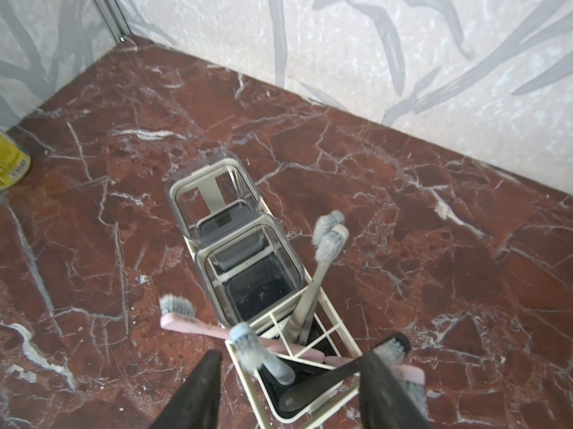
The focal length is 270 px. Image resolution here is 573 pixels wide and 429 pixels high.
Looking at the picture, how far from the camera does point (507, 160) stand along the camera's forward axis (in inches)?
15.84

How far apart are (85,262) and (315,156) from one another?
13.22 inches

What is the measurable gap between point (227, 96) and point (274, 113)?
0.305 feet

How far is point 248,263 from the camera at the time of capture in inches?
12.91

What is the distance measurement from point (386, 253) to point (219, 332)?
0.771 feet

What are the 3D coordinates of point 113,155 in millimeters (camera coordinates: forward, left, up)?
(428, 268, 86)

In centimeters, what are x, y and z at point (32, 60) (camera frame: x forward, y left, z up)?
(49.7, 46.5, 26.3)

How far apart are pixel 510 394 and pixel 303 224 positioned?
26.8 cm

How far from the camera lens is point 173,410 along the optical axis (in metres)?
0.070

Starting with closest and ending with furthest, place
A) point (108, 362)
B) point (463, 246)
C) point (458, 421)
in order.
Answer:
point (458, 421)
point (108, 362)
point (463, 246)

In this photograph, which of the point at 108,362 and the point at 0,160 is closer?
the point at 108,362

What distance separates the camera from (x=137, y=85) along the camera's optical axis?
19.59 inches

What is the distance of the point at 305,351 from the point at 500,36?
0.376m

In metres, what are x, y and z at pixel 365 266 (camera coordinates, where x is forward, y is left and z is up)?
(0.340, -0.097, -0.059)

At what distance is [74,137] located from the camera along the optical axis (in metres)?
0.448

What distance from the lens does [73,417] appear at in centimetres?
28.2

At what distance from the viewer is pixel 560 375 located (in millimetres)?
284

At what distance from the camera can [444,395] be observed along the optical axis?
280 millimetres

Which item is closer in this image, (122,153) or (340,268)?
(340,268)

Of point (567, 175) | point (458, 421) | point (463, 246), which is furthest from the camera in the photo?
point (567, 175)

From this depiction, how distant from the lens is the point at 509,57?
12.40 inches

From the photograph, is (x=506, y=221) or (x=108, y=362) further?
(x=506, y=221)

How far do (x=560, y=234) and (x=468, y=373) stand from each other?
0.214m
